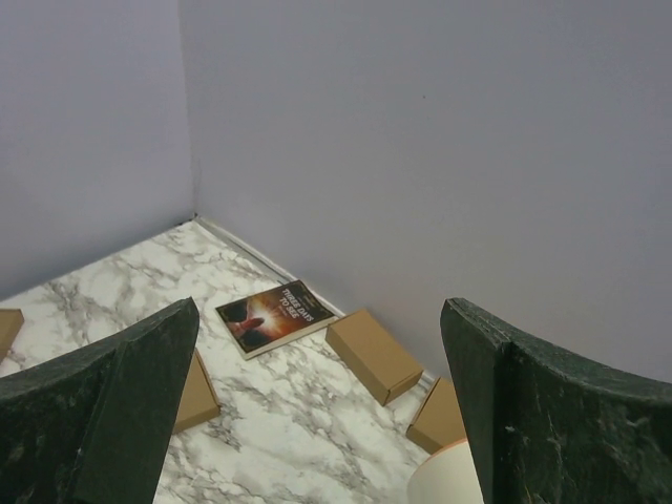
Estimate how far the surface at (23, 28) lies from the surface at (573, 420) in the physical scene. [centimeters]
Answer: approximately 89.1 cm
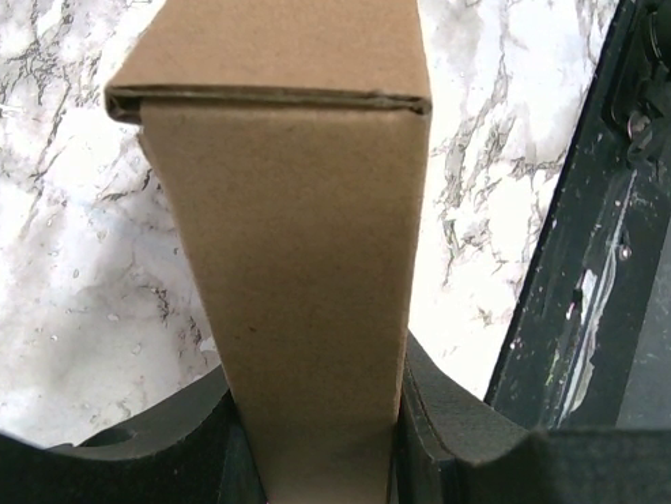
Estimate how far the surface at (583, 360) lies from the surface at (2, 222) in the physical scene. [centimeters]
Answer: approximately 36.2 cm
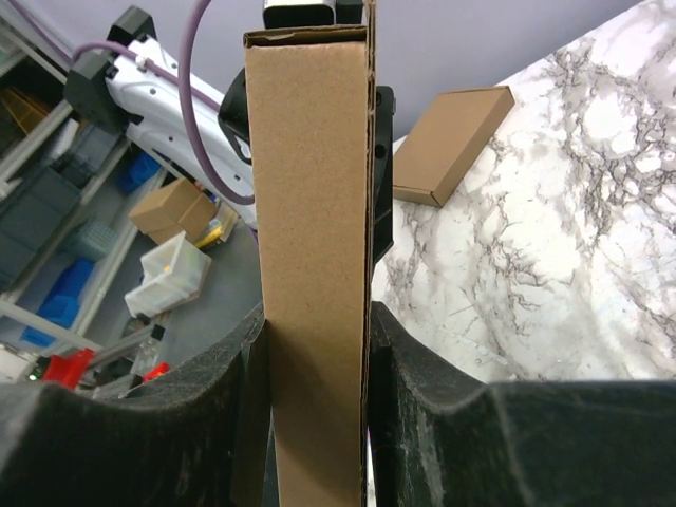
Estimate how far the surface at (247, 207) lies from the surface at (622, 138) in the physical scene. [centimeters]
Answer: approximately 44.6 cm
